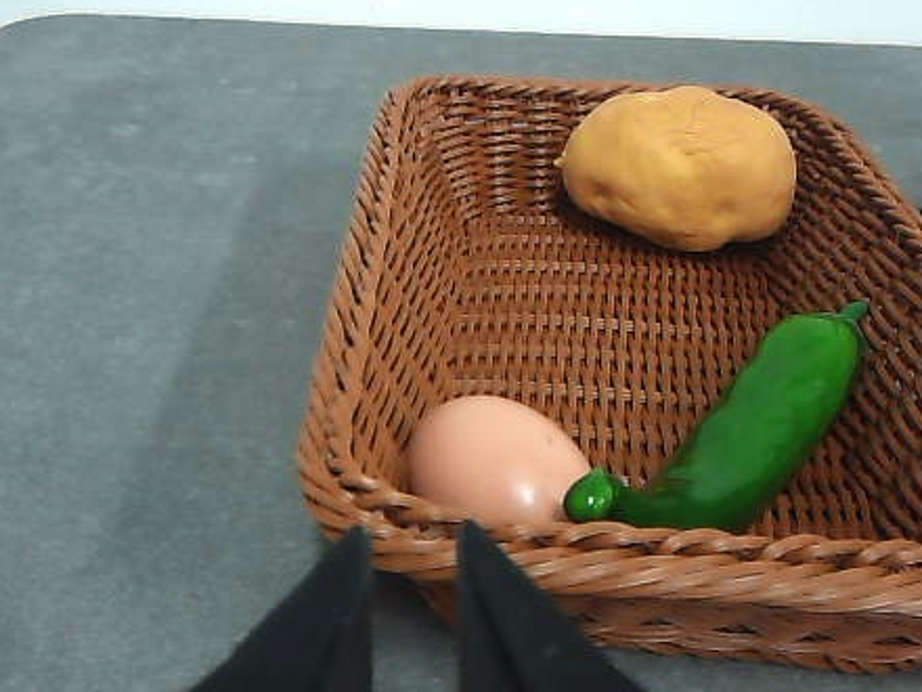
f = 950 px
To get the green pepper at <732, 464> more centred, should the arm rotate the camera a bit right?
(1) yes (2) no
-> 1
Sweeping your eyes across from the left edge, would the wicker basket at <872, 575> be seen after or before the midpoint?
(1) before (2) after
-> 2
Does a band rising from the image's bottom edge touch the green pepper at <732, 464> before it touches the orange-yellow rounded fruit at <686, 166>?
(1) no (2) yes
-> 2
